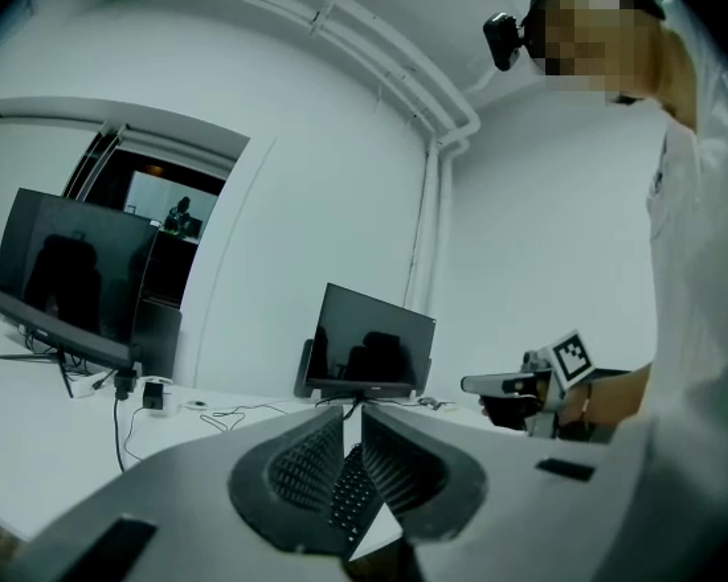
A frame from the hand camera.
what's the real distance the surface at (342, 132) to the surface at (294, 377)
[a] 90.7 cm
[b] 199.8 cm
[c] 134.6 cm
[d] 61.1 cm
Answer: [c]
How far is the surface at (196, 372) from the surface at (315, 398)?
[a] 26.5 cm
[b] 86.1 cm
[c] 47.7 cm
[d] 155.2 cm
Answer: [c]
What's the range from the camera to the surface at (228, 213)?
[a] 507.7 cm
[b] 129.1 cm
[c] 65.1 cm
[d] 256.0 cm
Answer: [c]
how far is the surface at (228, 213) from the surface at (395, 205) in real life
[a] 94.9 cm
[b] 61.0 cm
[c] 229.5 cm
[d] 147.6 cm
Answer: [a]
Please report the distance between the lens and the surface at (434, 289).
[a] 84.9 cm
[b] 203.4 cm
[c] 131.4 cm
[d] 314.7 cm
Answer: [c]
